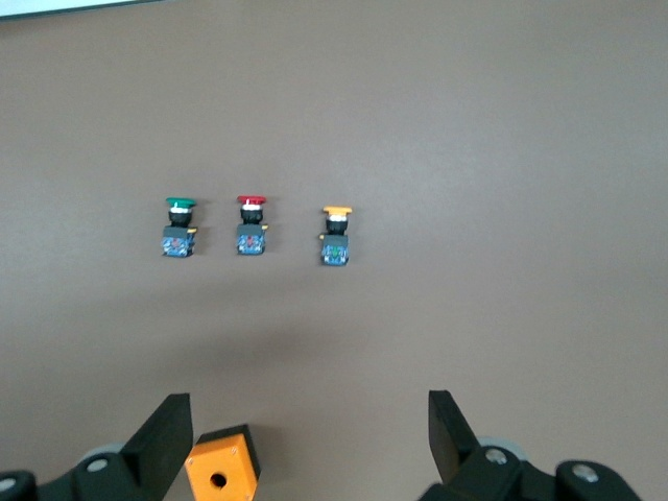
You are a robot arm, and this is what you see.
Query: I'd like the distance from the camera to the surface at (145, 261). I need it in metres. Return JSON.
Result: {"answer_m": 0.567}
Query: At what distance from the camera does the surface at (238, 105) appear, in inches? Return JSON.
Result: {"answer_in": 21.7}
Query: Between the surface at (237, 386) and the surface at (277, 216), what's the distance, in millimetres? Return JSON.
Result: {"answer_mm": 250}
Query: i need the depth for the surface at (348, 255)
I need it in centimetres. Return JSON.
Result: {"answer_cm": 54.0}
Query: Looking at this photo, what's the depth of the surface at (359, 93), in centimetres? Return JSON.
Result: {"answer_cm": 54.7}
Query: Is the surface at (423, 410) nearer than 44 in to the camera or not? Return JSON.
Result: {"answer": true}
